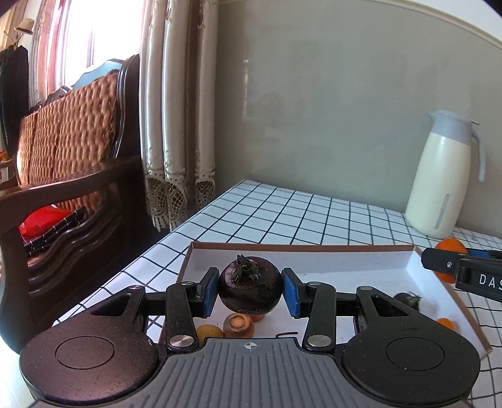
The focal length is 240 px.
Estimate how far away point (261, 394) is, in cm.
4.2
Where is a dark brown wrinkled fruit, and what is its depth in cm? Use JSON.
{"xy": [250, 285], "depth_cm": 12.5}
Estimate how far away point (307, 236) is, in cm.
39.9
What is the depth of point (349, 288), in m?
0.28
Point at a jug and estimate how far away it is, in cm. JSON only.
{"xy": [441, 179], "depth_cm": 35.1}
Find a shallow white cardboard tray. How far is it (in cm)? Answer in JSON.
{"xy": [394, 269], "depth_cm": 30.8}
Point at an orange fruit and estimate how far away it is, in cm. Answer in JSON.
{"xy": [448, 244], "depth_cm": 15.0}
